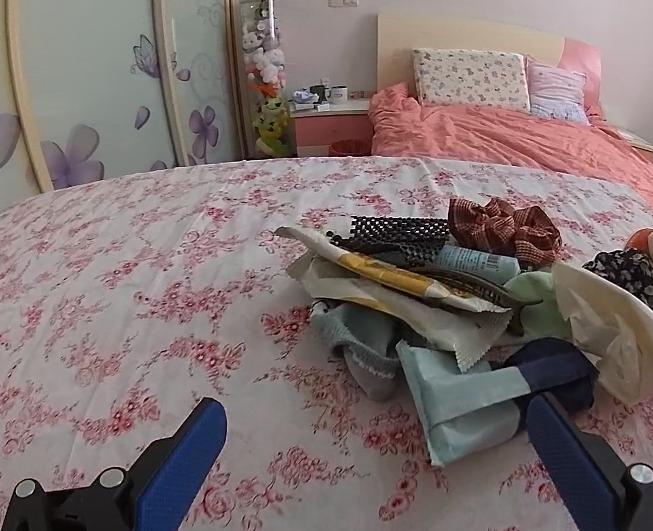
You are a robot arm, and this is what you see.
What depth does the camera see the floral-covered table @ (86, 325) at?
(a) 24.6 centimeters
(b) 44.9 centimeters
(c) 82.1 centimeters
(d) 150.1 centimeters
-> (a)
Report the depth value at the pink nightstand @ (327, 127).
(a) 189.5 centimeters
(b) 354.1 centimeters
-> (a)
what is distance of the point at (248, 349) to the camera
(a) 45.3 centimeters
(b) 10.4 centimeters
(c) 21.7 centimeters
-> (c)
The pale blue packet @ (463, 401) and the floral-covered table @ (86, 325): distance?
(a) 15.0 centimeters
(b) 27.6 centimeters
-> (b)
